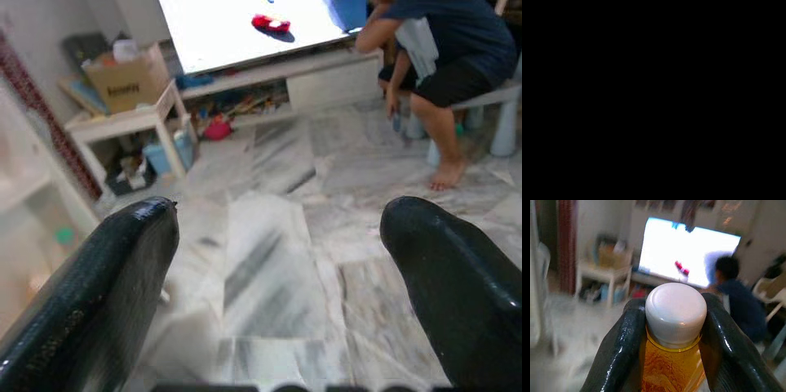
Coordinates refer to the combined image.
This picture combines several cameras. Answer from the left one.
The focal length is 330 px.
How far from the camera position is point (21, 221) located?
0.598 meters

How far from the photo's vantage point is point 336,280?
102.7 cm

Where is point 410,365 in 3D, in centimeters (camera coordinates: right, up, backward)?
(35.5, -41.0, -80.1)

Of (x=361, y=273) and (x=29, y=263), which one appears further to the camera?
(x=361, y=273)

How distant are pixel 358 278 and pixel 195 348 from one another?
518 mm

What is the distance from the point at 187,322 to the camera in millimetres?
1019

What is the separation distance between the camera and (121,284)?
0.210 ft

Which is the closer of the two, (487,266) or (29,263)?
(487,266)

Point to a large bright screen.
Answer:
[246, 28]

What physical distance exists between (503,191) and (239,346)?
41.21 inches

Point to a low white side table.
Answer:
(131,126)

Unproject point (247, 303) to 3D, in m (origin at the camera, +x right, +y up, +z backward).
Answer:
(-0.049, -0.332, -1.028)

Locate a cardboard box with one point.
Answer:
(131, 78)

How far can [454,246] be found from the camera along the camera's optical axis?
71 millimetres

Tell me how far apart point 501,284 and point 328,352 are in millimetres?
900

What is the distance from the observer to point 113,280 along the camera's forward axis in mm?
62

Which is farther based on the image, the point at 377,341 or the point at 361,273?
the point at 361,273

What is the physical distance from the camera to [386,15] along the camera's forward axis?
1091mm

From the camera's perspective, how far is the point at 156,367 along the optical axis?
0.918m

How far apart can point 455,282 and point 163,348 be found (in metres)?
1.043
